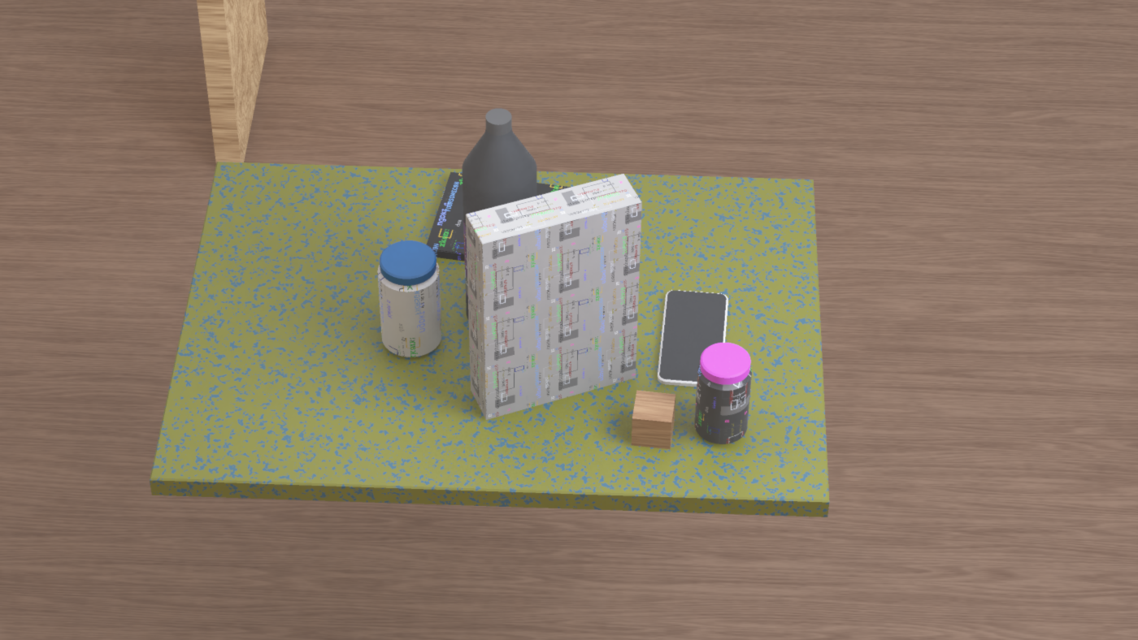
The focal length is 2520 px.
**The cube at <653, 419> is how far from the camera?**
Approximately 2.92 m

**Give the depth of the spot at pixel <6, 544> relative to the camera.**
Approximately 3.79 m

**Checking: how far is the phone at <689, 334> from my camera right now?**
Approximately 3.07 m

